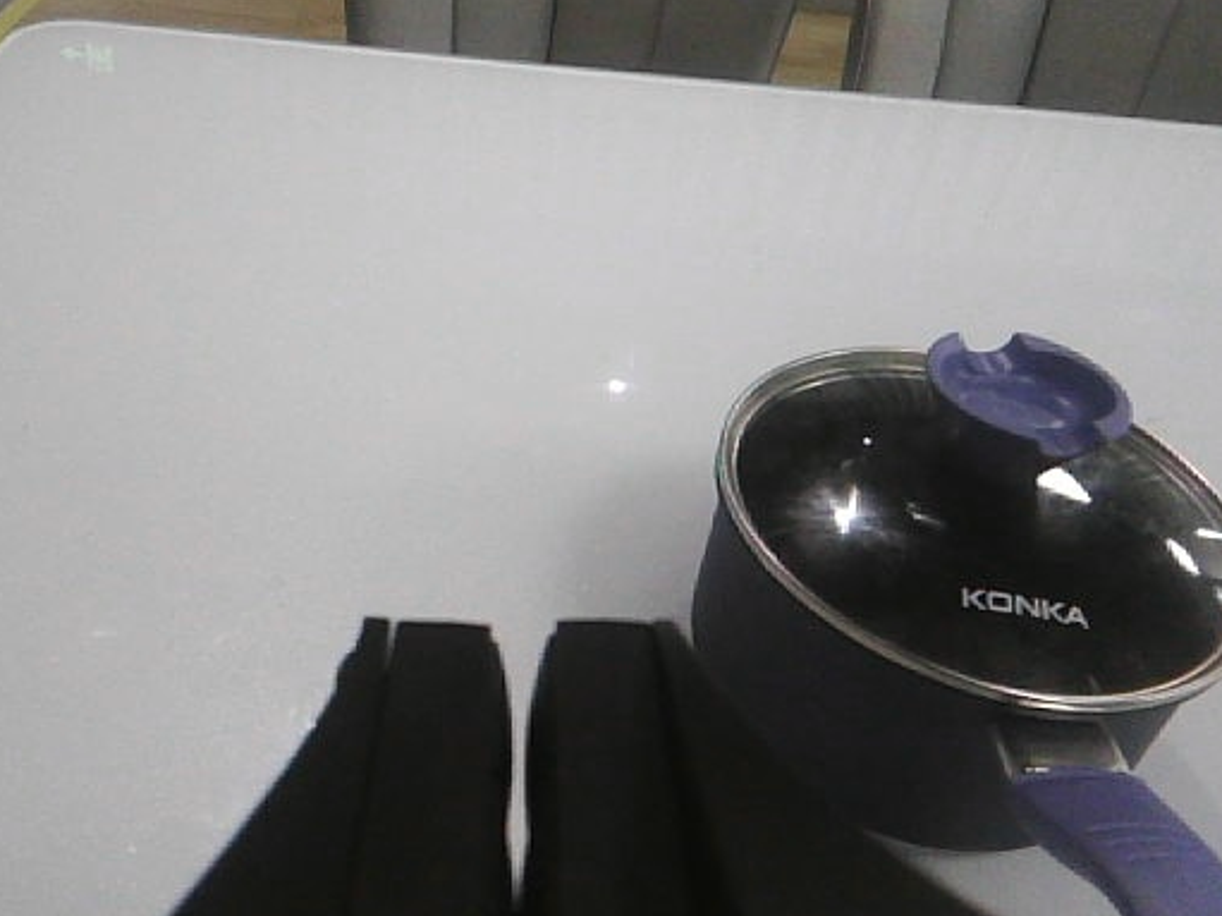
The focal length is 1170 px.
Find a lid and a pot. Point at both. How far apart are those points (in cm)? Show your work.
Lid: pixel (967, 508), depth ≈ 36.7 cm
Pot: pixel (967, 587), depth ≈ 34.6 cm
Gap in the image plane ≈ 2.3 cm
Depth gap = 36.7 − 34.6 = 2.1 cm
Distance = √(gap in the image plane² + depth gap²) = √(2.3² + 2.1²) = 3.1 cm
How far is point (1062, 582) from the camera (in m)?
0.350
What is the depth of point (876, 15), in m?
1.202
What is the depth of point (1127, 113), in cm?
131.0
